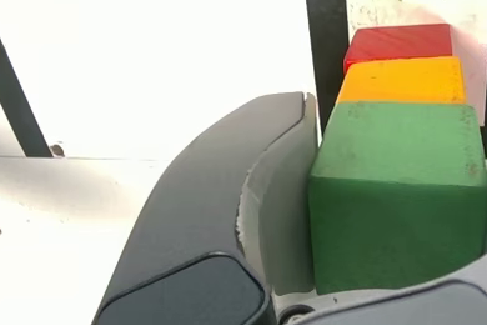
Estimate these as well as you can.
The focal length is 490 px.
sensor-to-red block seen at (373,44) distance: 19.7 centimeters
